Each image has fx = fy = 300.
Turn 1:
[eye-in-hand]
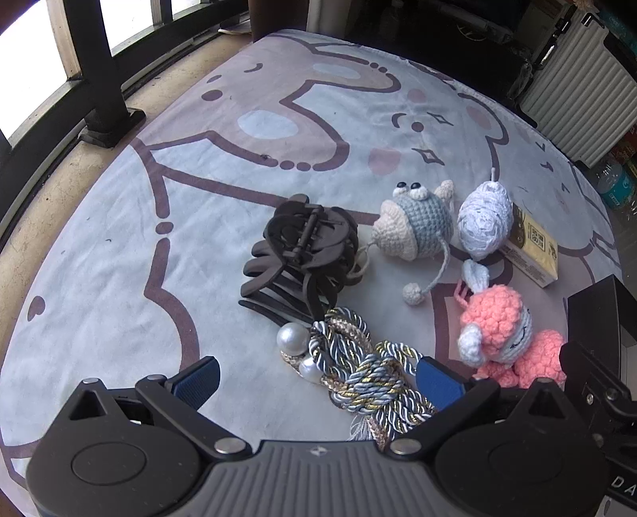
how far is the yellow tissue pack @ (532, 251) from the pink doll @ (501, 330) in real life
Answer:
11.8cm.
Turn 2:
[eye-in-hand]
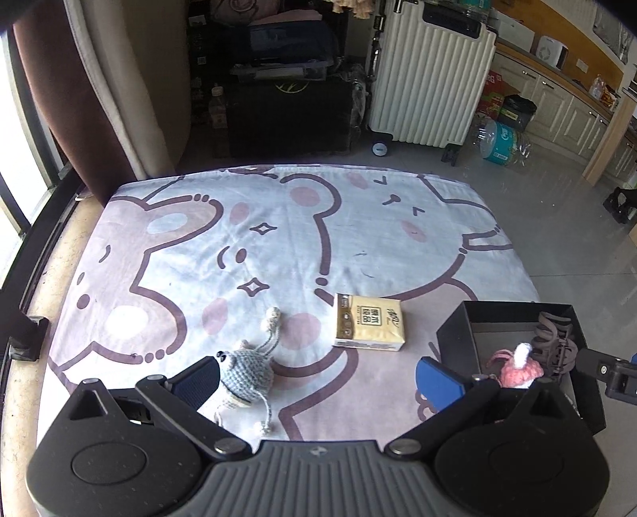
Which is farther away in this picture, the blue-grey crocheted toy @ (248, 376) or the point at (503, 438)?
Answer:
The blue-grey crocheted toy @ (248, 376).
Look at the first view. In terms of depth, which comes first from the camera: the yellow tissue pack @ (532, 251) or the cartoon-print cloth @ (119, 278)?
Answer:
The cartoon-print cloth.
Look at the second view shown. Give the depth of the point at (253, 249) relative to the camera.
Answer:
38.0cm.
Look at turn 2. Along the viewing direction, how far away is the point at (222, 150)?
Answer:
75.2cm.
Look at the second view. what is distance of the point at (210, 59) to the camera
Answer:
74.1cm.
